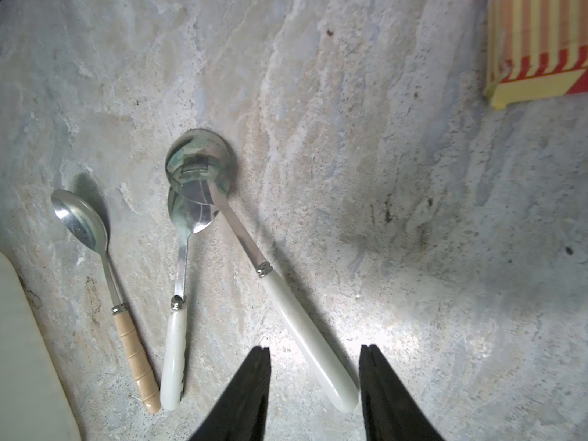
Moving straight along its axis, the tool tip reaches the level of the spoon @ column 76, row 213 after 0.10 m.
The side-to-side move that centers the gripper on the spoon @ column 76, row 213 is 0.17 m left.
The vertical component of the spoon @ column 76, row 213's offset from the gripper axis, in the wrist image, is 0.01 m up.
